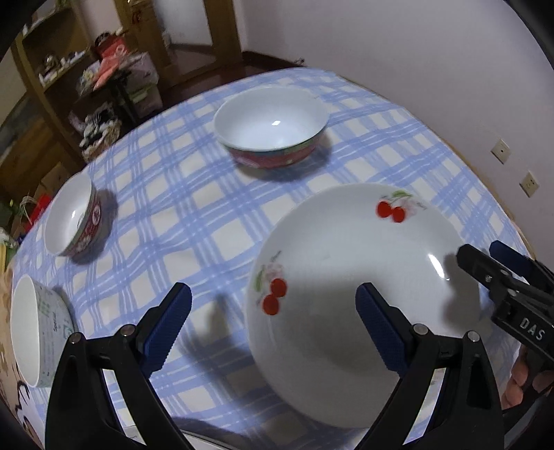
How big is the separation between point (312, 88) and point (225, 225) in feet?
0.907

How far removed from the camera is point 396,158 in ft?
0.699

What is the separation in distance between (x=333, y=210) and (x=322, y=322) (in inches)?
3.44

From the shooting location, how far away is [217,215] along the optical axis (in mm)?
191

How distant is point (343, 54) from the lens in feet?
2.851

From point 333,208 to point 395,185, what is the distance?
87 mm

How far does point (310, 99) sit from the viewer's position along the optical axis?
0.190 metres

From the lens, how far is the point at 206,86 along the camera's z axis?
1.334 meters

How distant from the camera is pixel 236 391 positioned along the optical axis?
12.3cm

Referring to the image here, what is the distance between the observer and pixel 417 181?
0.197 metres

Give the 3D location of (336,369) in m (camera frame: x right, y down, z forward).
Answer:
(0.044, 0.104, 0.123)

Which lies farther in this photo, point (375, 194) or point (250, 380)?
point (375, 194)

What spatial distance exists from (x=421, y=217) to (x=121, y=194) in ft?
1.106

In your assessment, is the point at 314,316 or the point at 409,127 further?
the point at 409,127

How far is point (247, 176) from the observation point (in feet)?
0.686

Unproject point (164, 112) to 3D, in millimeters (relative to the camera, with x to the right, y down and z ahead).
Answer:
(-192, -199, 302)

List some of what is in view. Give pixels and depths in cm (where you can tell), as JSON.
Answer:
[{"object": "pale printed bowl", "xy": [38, 329]}, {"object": "white cherry-printed plate", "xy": [346, 294], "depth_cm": 15.1}, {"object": "small red bowl", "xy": [74, 218]}, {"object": "large red-banded bowl", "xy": [272, 128], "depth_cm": 21.7}, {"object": "blue checked tablecloth", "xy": [194, 208], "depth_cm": 19.7}]

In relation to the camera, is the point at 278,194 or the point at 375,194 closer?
the point at 375,194
